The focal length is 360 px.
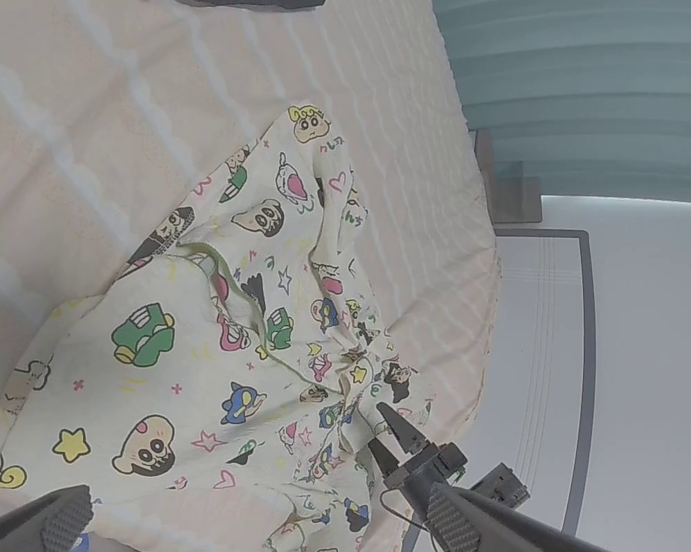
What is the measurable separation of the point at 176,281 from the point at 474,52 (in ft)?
5.33

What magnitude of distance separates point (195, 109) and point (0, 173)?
0.15 m

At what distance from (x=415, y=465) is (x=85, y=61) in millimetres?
557

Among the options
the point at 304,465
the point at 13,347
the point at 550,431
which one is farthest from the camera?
the point at 550,431

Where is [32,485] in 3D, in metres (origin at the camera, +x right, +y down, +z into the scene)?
(-0.171, 0.118, 0.129)

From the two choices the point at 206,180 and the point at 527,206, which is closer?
the point at 206,180

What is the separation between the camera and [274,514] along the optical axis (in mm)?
344

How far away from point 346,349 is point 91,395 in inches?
12.01

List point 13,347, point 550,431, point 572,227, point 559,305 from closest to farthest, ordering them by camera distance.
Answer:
point 13,347 → point 550,431 → point 559,305 → point 572,227

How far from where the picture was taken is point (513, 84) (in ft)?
4.68

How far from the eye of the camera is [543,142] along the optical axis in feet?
5.26

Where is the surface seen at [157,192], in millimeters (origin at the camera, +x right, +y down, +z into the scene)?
(-127, -61, 224)

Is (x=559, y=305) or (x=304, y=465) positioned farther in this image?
(x=559, y=305)

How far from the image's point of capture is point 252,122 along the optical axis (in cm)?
30.8

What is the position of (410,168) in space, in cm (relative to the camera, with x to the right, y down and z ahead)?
(12.7, -20.6, 69.4)

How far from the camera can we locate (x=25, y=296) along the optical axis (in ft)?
0.47

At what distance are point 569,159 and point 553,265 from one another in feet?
1.93

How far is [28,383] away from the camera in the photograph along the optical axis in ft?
0.47

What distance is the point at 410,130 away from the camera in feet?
2.31

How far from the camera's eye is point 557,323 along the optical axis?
123.2cm

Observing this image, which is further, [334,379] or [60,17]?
[334,379]

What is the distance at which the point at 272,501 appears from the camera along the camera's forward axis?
1.110 ft

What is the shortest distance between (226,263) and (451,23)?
1.56 m
